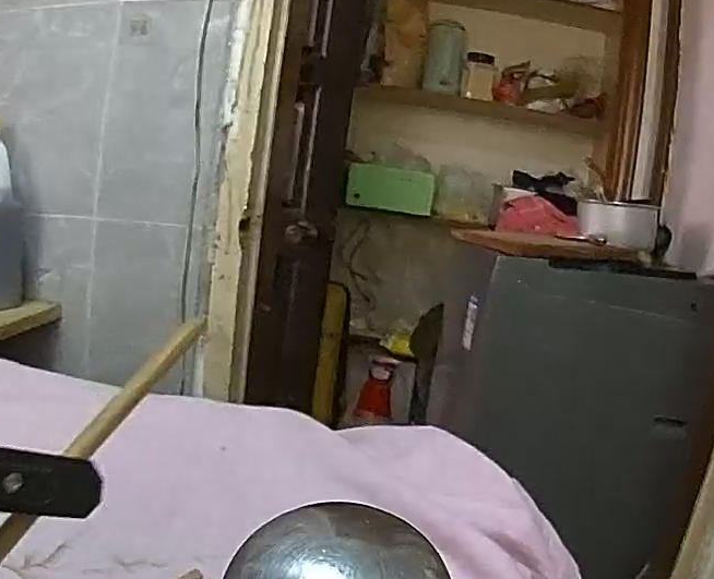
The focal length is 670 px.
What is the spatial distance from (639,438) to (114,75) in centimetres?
107.1

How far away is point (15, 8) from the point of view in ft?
2.652

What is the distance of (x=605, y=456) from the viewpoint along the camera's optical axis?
3.861 ft

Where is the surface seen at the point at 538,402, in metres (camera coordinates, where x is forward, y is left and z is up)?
(1.168, -0.328, -0.196)

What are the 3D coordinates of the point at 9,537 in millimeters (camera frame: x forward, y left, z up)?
(170, 104, -70)

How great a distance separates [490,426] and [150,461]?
2.865 ft

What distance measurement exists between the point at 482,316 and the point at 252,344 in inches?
17.61

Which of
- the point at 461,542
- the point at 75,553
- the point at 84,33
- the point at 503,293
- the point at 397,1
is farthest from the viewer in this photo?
the point at 397,1

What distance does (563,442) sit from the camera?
117.6 cm

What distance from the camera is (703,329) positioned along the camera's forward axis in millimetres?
1141

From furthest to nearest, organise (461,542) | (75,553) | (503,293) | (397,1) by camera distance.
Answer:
(397,1) → (503,293) → (461,542) → (75,553)

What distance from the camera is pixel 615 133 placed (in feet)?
6.327

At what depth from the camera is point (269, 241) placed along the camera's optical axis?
3.101ft

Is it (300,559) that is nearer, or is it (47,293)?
(300,559)

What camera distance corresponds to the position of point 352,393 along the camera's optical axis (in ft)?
6.536

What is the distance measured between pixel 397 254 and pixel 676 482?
1.152m

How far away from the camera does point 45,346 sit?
85.6cm

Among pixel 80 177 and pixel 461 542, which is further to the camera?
pixel 80 177

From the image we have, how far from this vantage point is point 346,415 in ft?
6.202

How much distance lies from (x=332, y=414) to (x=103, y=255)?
1.196 meters

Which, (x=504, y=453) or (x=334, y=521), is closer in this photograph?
(x=334, y=521)

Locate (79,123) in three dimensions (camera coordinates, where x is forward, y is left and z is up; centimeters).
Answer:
(82.2, 35.9, 23.3)

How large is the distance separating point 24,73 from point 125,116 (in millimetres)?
177
